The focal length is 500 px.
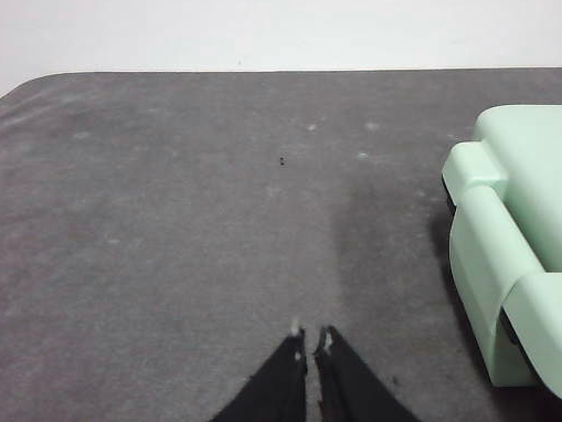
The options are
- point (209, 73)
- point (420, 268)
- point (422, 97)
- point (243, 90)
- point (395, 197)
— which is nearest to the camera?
point (420, 268)

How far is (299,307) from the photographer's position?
296 millimetres

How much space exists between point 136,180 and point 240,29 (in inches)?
12.48

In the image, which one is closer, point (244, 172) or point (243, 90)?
point (244, 172)

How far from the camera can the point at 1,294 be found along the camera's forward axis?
0.320 meters

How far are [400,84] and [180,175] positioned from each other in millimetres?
331

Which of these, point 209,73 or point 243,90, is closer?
point 243,90

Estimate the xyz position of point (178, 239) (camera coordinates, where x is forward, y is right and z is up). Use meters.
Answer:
(0.361, -0.073, -0.020)

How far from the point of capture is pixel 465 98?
57.8cm

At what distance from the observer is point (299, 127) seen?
524mm

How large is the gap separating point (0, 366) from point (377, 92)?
48.6cm

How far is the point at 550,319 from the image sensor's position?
175mm

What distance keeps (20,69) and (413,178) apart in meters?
0.562

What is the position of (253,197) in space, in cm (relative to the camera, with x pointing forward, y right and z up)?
(40.7, -2.2, 1.1)

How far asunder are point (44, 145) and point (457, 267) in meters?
0.412

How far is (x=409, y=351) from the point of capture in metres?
0.263

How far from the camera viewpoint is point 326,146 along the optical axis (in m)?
0.485

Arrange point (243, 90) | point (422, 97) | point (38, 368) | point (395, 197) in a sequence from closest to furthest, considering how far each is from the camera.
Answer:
point (38, 368)
point (395, 197)
point (422, 97)
point (243, 90)

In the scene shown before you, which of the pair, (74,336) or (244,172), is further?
(244,172)

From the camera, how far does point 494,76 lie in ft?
2.110

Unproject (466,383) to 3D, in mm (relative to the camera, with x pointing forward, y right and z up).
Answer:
(243, 92, -86)

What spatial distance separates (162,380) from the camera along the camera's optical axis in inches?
10.11

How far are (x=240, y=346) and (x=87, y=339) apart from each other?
3.34 inches
